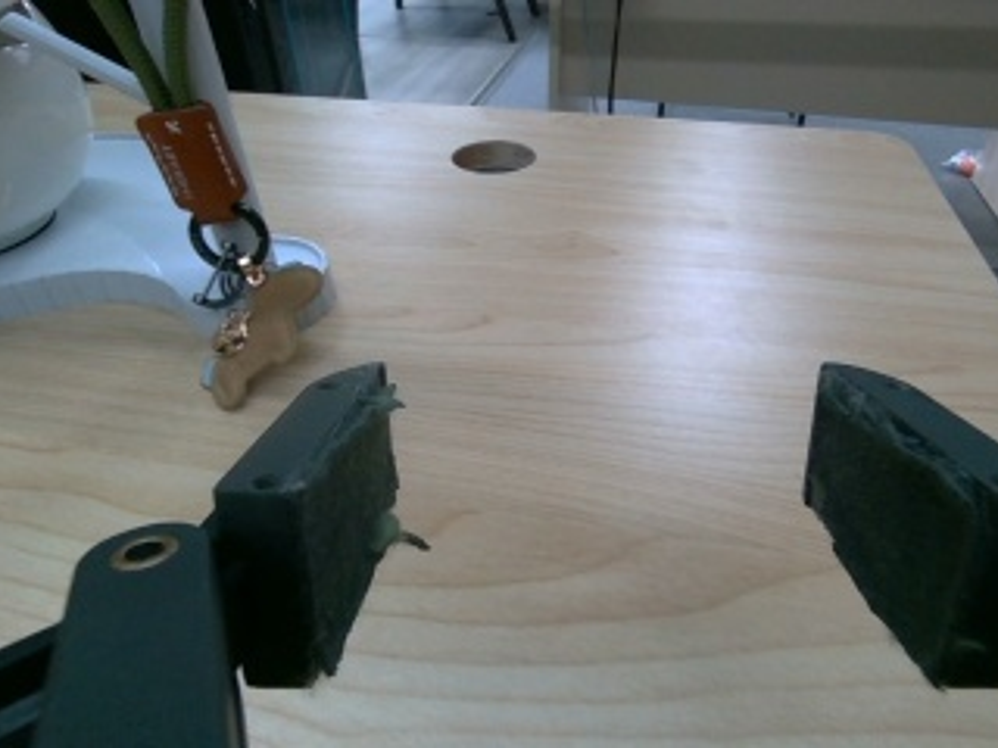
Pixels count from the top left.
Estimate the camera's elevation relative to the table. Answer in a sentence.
It's 15.7 cm up.

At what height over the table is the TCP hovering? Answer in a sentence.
The drop is 8.1 cm.

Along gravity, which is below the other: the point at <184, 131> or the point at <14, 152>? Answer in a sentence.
The point at <14, 152> is lower.

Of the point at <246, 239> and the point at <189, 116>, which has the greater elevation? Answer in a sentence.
It's the point at <189, 116>.

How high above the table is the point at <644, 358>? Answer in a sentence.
It's 0.0 cm up.

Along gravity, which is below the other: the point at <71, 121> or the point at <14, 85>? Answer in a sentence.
The point at <71, 121> is lower.

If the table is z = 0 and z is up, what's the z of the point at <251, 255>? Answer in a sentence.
Its height is 3.7 cm.

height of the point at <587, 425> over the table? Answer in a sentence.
Its height is 0.0 cm.

